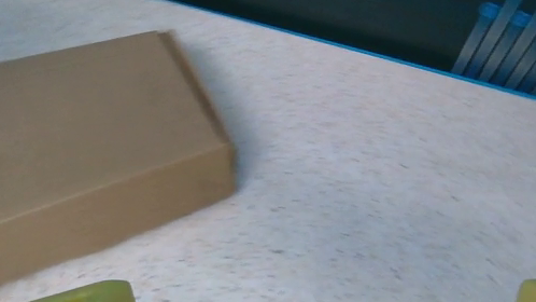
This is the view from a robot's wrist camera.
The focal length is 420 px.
[request] In this wrist-cam shot, is the box at (102, 145) right of the fingers?
[reply] no
[request] What is the forward (approach-axis) distance from the jaw tips to the box at (102, 145)? Tell me briefly.
[reply] Around 0.209 meters to go.
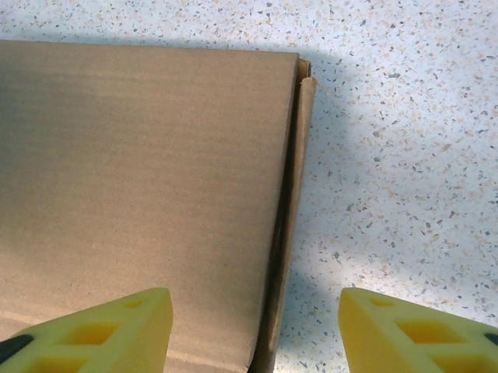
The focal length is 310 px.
[request] In this wrist-cam shot, is the box at (152, 159) right of the fingers?
[reply] no
[request] What is the forward (approach-axis) distance from the jaw tips to the box at (152, 159)? Tell me briefly.
[reply] Around 0.081 meters to go.
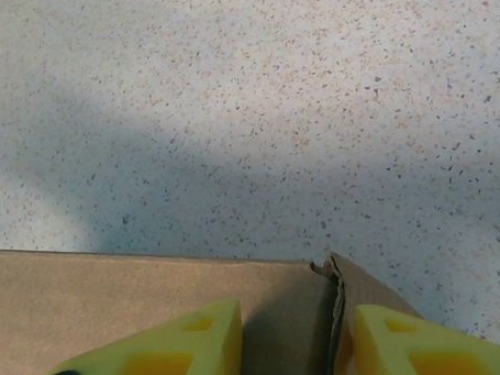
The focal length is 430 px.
[request] In this wrist-cam shot, is the box at (20, 310) right of the fingers?
[reply] no
[request] What is the forward (approach-axis) distance from the jaw tips to the box at (20, 310)? Tell me briefly.
[reply] Around 0.024 meters to go.
